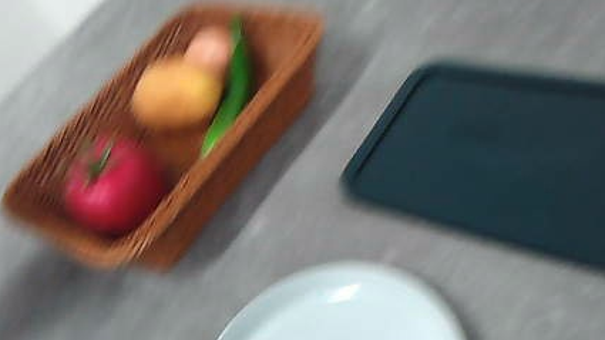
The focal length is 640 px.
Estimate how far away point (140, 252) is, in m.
0.475
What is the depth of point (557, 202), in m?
0.443
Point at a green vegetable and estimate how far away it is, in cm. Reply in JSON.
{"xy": [232, 91], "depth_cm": 58.7}
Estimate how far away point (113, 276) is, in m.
0.556
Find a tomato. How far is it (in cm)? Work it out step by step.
Position in the image: (116, 184)
Opposite edges: (79, 222), (146, 152)
Size in the image = sqrt((146 - 79)^2 + (222 - 152)^2) = 97 px
Physical size ≈ 7.8 cm
Depth = focal length * physical size / size in the image = 640 * 7.8 / 97 = 51.5 cm
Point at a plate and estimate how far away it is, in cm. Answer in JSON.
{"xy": [349, 329], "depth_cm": 44.1}
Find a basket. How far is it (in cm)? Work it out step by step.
Position in the image: (283, 37)
Opposite edges: (66, 251), (287, 10)
Size in the image = sqrt((287 - 66)^2 + (251 - 10)^2) = 327 px
Physical size ≈ 28.6 cm
Depth = focal length * physical size / size in the image = 640 * 28.6 / 327 = 56.0 cm
